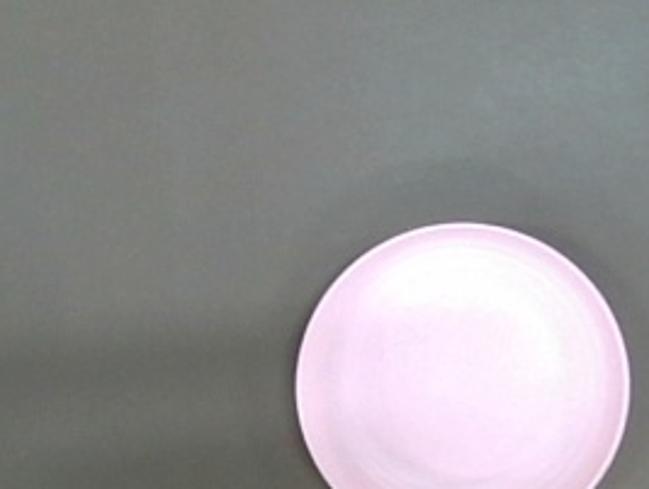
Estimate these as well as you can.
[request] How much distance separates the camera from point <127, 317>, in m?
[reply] 0.596 m
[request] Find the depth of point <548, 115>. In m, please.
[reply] 0.561 m
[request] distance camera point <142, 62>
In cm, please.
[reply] 58.4 cm
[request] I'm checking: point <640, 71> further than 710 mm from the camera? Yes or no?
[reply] no
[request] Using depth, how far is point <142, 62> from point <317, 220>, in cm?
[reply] 14.3 cm
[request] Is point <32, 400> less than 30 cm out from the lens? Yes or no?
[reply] no
